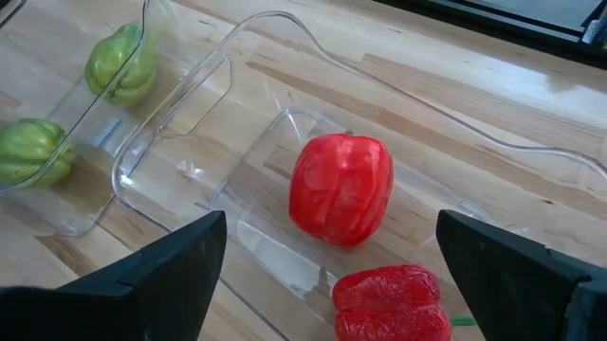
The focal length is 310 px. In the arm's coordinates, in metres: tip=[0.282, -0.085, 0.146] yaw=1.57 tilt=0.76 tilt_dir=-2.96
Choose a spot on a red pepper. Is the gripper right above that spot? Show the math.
Red pepper: pixel (342, 180)
Going straight down, the gripper lands at: (355, 265)
Gap right in the picture ≈ -0.003 m
Gap up in the picture ≈ 0.049 m
Picture right, in the arm's axes = (cos(yaw), sin(yaw)) = (cos(1.57), sin(1.57)) = (0.001, 1.000)
Picture up, in the arm's axes = (-sin(yaw), cos(yaw)) = (-1.000, 0.001)
Move = gap right * picture right + gap up * picture up = -0.003 * (0.001, 1.000) + 0.049 * (-1.000, 0.001) = (-0.049, -0.003) m
Goal = tip + move = (0.282, -0.085) + (-0.049, -0.003) = (0.233, -0.088) m
Length of the move = sqrt((-0.049)^2 + (-0.003)^2) = 0.049 m
Lined up (within 0.02 m)? 0.049 >= 0.02, so no
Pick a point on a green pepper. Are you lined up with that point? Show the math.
Green pepper: pixel (129, 90)
Going straight down, the gripper lands at: (355, 265)
Gap right in the picture ≈ -0.211 m
Gap up in the picture ≈ 0.166 m
Picture right, in the arm's axes = (cos(yaw), sin(yaw)) = (cos(1.57), sin(1.57)) = (0.001, 1.000)
Picture up, in the arm's axes = (-sin(yaw), cos(yaw)) = (-1.000, 0.001)
Move = gap right * picture right + gap up * picture up = -0.211 * (0.001, 1.000) + 0.166 * (-1.000, 0.001) = (-0.166, -0.211) m
Goal = tip + move = (0.282, -0.085) + (-0.166, -0.211) = (0.116, -0.296) m
Length of the move = sqrt((-0.166)^2 + (-0.211)^2) = 0.268 m
Lined up (within 0.02 m)? 0.268 >= 0.02, so no
